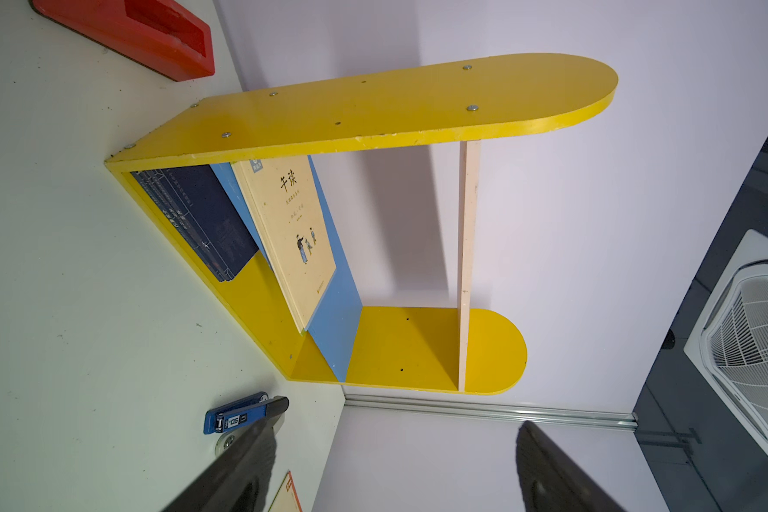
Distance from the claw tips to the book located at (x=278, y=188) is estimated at 382 mm.
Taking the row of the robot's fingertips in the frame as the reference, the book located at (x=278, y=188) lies above it.
